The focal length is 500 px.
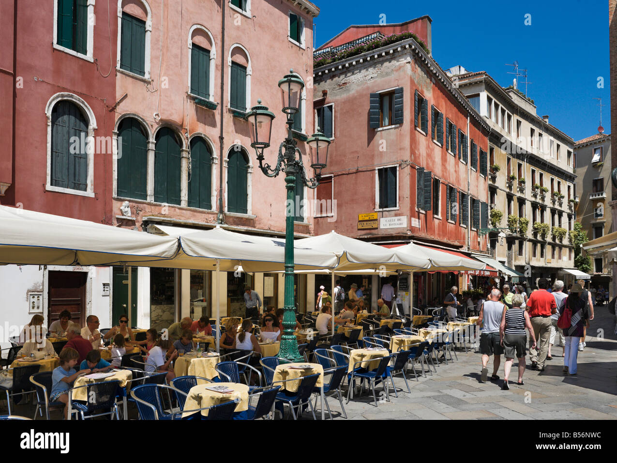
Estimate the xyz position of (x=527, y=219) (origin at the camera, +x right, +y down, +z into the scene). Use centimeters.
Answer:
(1640, -89, 3715)

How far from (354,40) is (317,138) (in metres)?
16.4

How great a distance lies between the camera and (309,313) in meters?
16.1

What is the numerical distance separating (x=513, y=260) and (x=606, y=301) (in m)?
12.7

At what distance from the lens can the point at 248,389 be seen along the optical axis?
5.52 metres

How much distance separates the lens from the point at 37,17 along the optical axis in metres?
11.9

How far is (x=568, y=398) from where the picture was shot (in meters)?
7.74

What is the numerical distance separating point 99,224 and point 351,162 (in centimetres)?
1632

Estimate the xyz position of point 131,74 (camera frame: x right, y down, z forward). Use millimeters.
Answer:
(-4907, -4351, 13803)

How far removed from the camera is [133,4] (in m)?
14.0

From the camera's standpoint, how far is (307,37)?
67.2ft

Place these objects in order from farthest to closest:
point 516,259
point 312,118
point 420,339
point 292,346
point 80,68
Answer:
1. point 516,259
2. point 312,118
3. point 80,68
4. point 420,339
5. point 292,346

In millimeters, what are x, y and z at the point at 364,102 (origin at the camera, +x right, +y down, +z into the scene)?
(2457, -5622, 21755)

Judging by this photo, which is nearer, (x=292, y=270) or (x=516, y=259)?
(x=292, y=270)

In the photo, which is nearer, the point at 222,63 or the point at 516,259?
the point at 222,63

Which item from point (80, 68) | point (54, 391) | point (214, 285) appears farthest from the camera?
point (214, 285)

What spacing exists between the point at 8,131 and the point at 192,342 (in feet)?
22.4

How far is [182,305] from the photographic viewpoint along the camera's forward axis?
49.4 ft

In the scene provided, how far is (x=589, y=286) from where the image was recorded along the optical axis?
45574mm

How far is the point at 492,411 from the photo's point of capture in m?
6.99

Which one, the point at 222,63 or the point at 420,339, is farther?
the point at 222,63

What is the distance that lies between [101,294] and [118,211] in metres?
2.24
